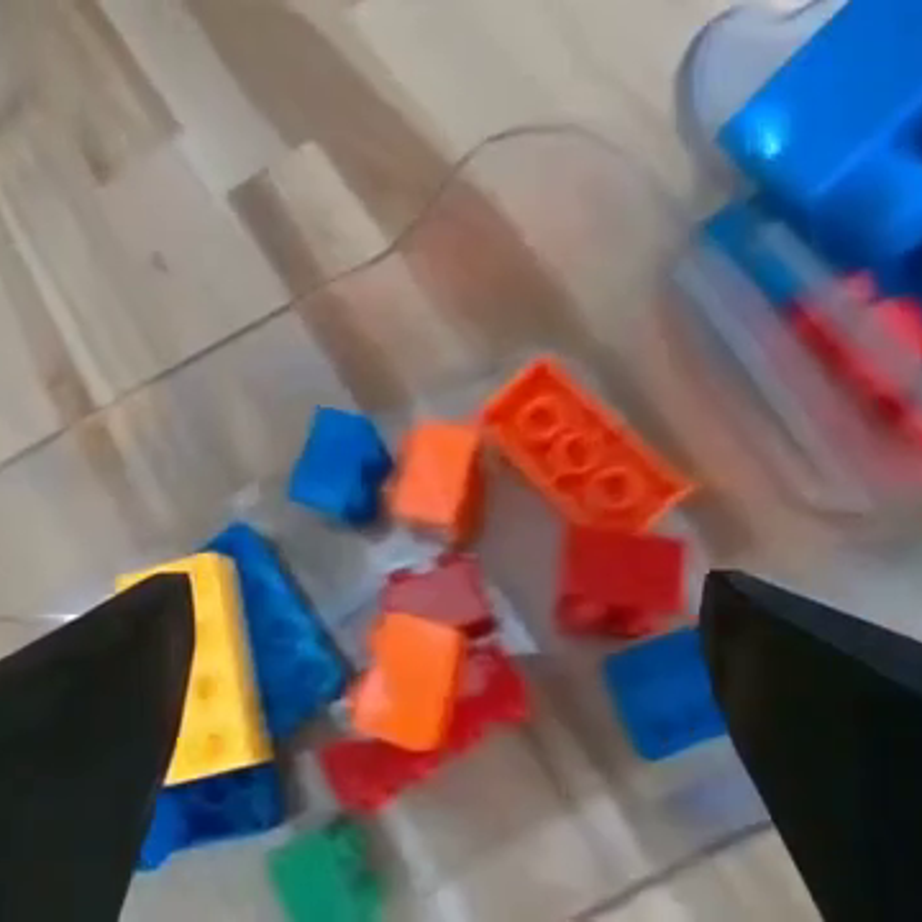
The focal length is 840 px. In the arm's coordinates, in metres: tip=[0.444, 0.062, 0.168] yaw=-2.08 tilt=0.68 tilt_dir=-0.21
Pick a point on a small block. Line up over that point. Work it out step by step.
Small block: at (413, 672)
Spot straight below the gripper: (534, 670)
Offset right in the picture ~ -0.028 m
Offset up in the picture ~ -0.003 m
Picture right, in the arm's axes = (cos(yaw), sin(yaw)) = (cos(-2.08), sin(-2.08)) = (-0.487, -0.873)
Picture up, in the arm's axes = (-sin(yaw), cos(yaw)) = (0.873, -0.487)
Move = offset right * picture right + offset up * picture up = -0.028 * (-0.487, -0.873) + (-0.003) * (0.873, -0.487) = (0.011, 0.026) m
Target = tip + move = (0.444, 0.062) + (0.011, 0.026) = (0.455, 0.088) m
Length of the move = sqrt(0.011**2 + 0.026**2) = 0.028 m
Lined up to begin with (within 0.02 m)? 0.028 >= 0.02, so no
